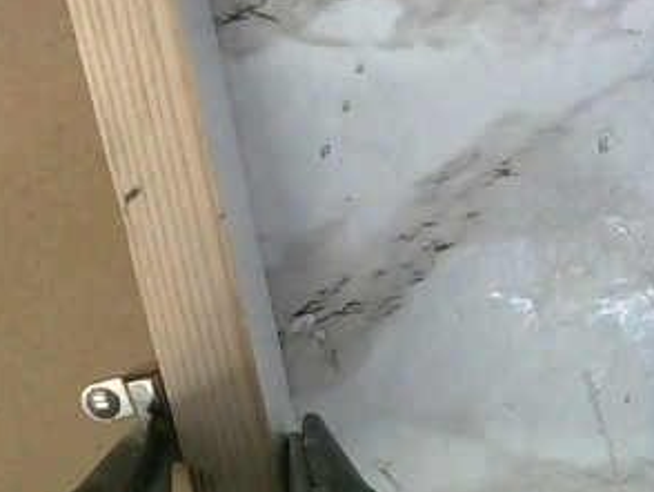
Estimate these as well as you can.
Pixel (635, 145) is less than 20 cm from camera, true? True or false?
true
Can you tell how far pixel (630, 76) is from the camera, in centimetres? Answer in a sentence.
Pixel (630, 76) has a depth from the camera of 13.6 cm.
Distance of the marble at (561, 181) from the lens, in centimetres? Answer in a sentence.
Seen from the camera, the marble at (561, 181) lies at a depth of 14.1 cm.
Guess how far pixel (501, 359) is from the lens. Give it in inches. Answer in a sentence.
Pixel (501, 359) appears at a camera distance of 6.0 in.
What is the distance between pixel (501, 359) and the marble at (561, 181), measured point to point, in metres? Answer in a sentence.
A straight line from pixel (501, 359) to the marble at (561, 181) would be 0.032 m long.
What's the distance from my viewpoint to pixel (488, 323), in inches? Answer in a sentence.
Looking through the camera, pixel (488, 323) is about 5.9 in away.
